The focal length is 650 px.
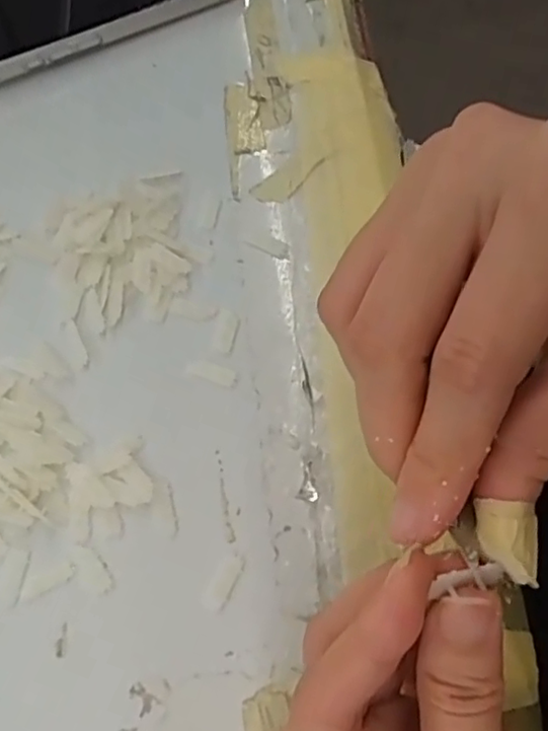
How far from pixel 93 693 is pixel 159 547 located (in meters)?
0.050

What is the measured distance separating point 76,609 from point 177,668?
4.0 centimetres

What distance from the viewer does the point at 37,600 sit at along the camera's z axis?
0.224 meters

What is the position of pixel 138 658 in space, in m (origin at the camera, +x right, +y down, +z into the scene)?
(-0.045, 0.098, 0.216)

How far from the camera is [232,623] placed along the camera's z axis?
219 millimetres

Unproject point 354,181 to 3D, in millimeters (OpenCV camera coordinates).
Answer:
(35, -79, 278)

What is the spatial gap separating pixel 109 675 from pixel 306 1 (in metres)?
0.318

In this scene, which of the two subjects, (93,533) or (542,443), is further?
(93,533)

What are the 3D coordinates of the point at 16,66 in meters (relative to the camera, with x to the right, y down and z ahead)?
(-0.123, -0.143, 0.308)

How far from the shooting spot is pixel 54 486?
9.29 inches

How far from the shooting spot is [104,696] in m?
0.212

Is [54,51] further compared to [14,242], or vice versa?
[54,51]

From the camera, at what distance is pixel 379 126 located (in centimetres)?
29.5

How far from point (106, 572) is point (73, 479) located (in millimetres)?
36

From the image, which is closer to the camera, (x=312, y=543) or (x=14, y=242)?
(x=312, y=543)

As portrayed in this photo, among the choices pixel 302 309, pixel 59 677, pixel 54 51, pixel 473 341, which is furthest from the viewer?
pixel 54 51

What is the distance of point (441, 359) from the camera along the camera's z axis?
127 millimetres

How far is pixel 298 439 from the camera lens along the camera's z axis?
0.791 ft

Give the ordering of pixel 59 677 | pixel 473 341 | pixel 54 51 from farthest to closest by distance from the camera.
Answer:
pixel 54 51, pixel 59 677, pixel 473 341

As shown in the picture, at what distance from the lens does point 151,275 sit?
268mm

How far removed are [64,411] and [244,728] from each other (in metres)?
0.129

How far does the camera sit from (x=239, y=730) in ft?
0.677

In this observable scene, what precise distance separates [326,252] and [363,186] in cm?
3.5
